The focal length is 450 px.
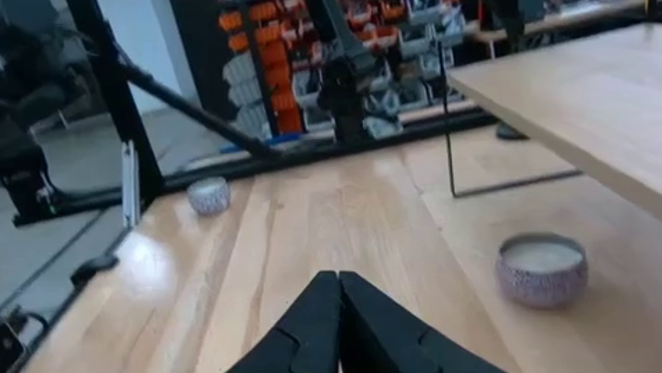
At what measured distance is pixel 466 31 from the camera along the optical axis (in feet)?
7.758

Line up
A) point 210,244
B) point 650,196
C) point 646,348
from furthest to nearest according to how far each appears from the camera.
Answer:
point 210,244, point 646,348, point 650,196

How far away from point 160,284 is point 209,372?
17.7 cm

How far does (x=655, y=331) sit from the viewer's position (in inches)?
11.89

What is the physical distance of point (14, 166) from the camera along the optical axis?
739mm

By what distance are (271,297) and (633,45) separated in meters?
0.382

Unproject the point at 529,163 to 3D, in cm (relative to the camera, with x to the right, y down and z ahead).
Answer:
(24.4, -2.7, 58.4)

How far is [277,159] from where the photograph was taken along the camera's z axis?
2.528 ft

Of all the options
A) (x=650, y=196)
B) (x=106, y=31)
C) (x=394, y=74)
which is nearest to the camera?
(x=650, y=196)

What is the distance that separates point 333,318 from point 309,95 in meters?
2.524

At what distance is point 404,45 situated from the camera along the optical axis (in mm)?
2409

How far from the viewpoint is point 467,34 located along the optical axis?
92.98 inches

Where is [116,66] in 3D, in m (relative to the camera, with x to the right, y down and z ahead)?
(-0.343, -0.192, 0.696)

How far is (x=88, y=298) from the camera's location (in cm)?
48.6

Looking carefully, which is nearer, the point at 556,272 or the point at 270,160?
the point at 556,272

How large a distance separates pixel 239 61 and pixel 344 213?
2762 millimetres

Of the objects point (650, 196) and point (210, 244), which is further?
point (210, 244)

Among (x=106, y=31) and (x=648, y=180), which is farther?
(x=106, y=31)

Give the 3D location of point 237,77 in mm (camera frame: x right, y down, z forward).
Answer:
(-664, -760, 3140)

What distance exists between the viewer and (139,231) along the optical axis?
64.3 cm

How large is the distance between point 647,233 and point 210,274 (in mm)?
413

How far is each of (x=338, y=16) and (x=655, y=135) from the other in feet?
1.829

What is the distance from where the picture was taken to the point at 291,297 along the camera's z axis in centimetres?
41.6
